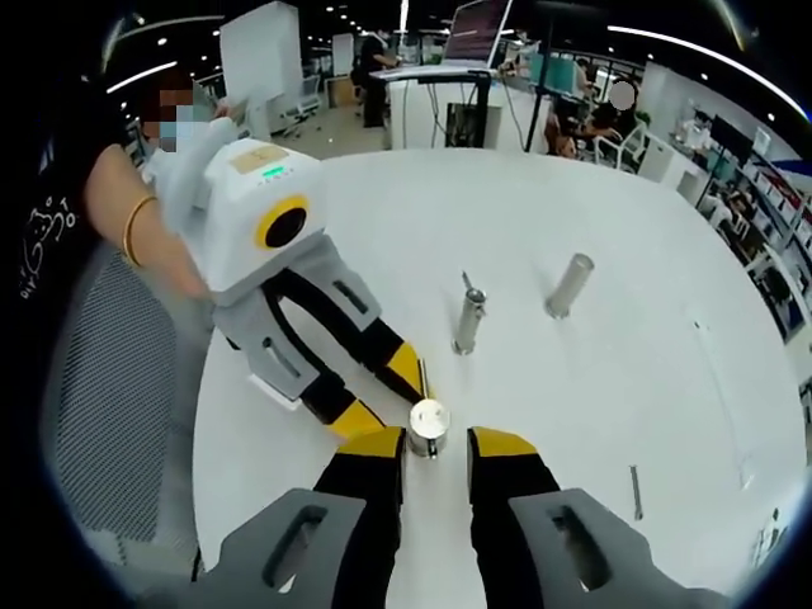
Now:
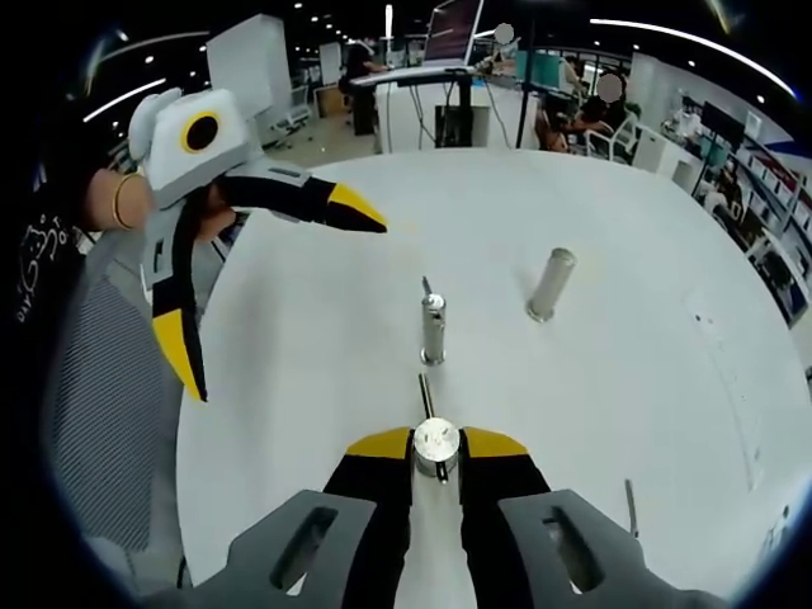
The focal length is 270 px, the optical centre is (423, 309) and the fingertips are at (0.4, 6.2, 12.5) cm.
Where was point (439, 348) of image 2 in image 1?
[471, 338]
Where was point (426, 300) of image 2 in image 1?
[471, 292]
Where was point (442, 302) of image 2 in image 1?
[483, 295]
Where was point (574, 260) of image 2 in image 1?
[591, 266]
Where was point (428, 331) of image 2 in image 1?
[464, 322]
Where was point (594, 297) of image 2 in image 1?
[605, 300]
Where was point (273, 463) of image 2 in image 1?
[286, 451]
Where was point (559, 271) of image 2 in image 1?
[578, 275]
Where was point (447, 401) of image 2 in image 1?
[473, 389]
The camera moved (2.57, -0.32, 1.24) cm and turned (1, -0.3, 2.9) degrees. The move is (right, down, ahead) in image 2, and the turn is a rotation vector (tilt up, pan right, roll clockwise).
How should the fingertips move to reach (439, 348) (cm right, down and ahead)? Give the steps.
Match in image 1: (471, 338)
Lens distortion: small
With the camera's turn undone = (471, 338) rotated by (-1, 0.3, -2.9) degrees = (474, 340)
Shift in x = 474 - 439 = 35 px
Pixels from centre = 474 - 423 = 51 px
Depth = (focal length * move right - pixels from centre * move ahead) / shift = (270 * 2.57 - 51 * 1.24) / 35 = (693.9 - 63.24) / 35 = 630.66 / 35 = 18.0 cm
Right of the camera = (x - centre x) * depth / focal length = (439 - 423) * 18.0 / 270 = 1.1 cm
Down from the camera = (y - centre y) * depth / focal length = (348 - 309) * 18.0 / 270 = 2.6 cm
Offset = (right, down, depth) - fingertips = (1.1, 2.6, 18.0) - (0.4, 6.2, 12.5) = (0.7, -3.6, 5.5) cm
Would closing now pinch that exact spot? no
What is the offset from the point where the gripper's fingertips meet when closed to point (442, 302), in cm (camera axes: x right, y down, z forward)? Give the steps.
Match in image 1: (483, 295)
Lens distortion: small
With the camera's turn undone = (483, 295) rotated by (-1, 0.3, -2.9) degrees = (484, 297)
Shift in x = 484 - 442 = 42 px
Pixels from centre = 484 - 423 = 61 px
Depth = (focal length * move right - pixels from centre * move ahead) / shift = (270 * 2.57 - 61 * 1.24) / 42 = (693.9 - 75.64) / 42 = 618.26 / 42 = 14.7 cm
Right of the camera = (x - centre x) * depth / focal length = (442 - 423) * 14.7 / 270 = 1.0 cm
Down from the camera = (y - centre y) * depth / focal length = (302 - 309) * 14.7 / 270 = -0.4 cm
Offset = (right, down, depth) - fingertips = (1.0, -0.4, 14.7) - (0.4, 6.2, 12.5) = (0.6, -6.6, 2.2) cm
Would closing now pinch that exact spot? no
